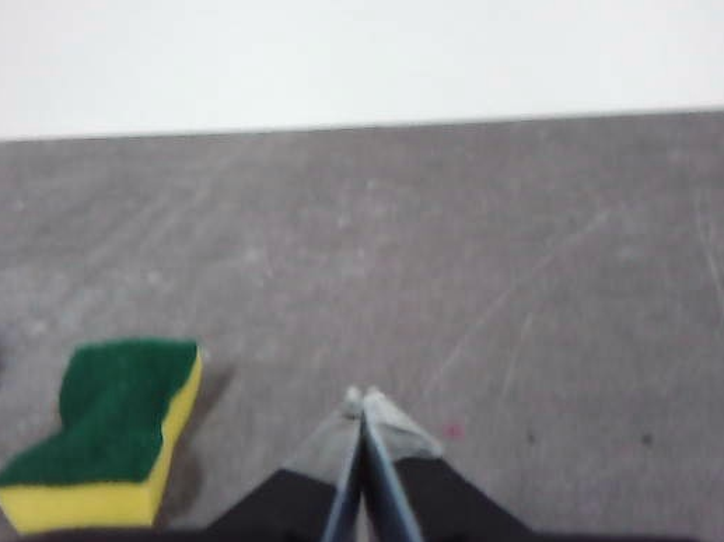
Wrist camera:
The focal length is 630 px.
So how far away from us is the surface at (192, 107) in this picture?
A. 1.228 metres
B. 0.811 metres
B
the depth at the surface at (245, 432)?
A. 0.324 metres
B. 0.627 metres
A
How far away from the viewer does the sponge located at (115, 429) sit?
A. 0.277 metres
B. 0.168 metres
A
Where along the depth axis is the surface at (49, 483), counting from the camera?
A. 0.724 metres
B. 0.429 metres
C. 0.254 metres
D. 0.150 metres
C
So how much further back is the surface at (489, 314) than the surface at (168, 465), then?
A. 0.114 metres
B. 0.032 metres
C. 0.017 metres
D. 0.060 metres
A
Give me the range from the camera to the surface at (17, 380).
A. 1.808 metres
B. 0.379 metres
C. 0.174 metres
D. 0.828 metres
B
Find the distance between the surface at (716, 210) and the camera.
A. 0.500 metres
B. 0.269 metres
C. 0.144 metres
A
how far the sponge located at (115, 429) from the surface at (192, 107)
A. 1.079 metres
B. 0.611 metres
B
